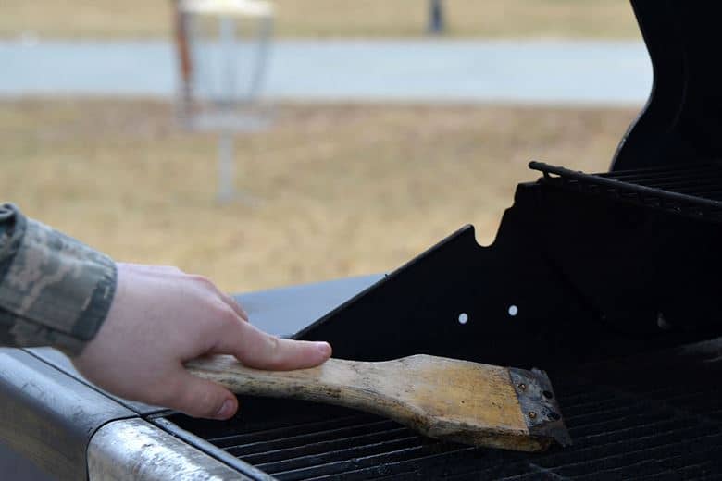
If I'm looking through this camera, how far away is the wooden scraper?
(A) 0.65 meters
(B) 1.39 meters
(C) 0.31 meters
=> B
